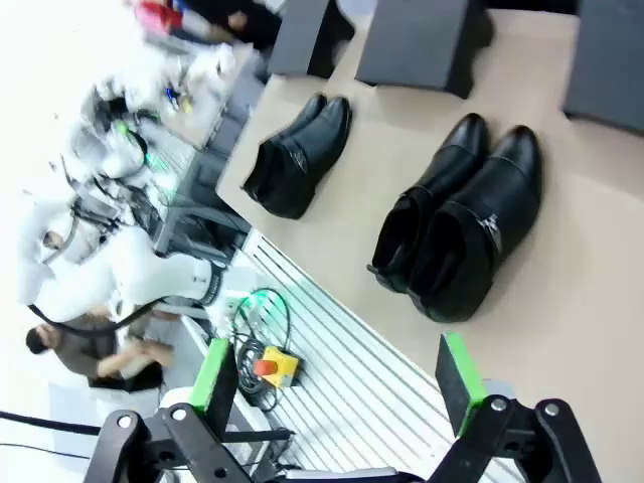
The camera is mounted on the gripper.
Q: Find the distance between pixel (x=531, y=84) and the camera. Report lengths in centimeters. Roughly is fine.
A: 43cm
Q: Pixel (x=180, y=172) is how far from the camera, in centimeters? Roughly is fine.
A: 187cm
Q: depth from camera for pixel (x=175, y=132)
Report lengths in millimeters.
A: 2213mm
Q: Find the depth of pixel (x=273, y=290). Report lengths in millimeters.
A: 950mm
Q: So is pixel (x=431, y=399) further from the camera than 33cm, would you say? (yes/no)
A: yes
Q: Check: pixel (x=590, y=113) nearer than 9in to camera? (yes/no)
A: no
